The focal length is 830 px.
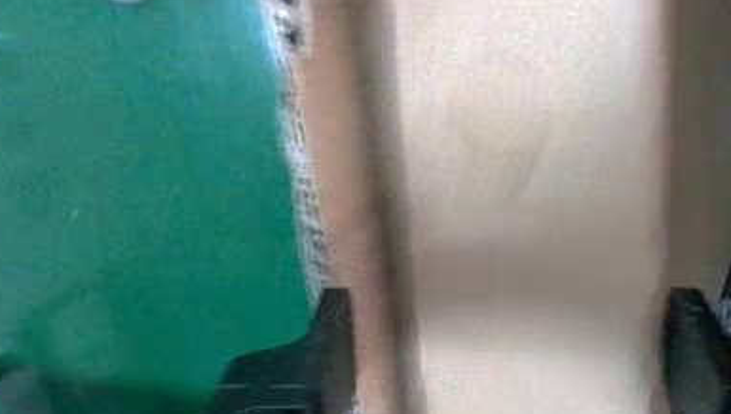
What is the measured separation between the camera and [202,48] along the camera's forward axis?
40.44 inches

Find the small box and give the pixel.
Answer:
(530, 213)

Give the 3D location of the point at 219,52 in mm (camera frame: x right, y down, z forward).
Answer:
(-168, -179, 1018)

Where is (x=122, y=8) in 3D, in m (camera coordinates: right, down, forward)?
(-0.286, -0.233, 1.050)

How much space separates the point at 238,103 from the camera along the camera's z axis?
3.420ft

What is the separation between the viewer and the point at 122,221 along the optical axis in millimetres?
1230

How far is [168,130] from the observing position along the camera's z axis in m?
1.110

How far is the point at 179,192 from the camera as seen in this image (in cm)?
115.5

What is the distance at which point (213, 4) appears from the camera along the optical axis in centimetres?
99.2

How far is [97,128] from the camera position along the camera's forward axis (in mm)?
1162

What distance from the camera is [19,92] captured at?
46.97 inches
